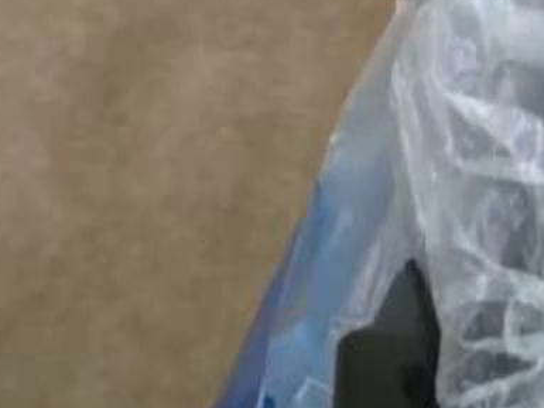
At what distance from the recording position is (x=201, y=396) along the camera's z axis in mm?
431

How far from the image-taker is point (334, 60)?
0.56m

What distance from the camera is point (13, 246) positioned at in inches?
18.15

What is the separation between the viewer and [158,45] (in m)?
0.55

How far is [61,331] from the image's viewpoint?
440mm

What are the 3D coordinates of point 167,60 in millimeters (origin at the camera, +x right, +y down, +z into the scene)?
(-74, -78, 539)

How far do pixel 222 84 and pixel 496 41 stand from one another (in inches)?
16.56

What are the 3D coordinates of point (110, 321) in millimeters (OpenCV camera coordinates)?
(-99, 56, 446)

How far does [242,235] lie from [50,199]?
125 millimetres

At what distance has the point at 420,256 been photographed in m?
0.13

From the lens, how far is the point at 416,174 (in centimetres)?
12.9

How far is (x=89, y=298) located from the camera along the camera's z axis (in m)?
0.45

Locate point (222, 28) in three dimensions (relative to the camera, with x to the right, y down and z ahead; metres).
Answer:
(-0.035, -0.100, 0.559)

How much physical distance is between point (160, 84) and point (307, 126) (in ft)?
0.36

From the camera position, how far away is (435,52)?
0.430 feet
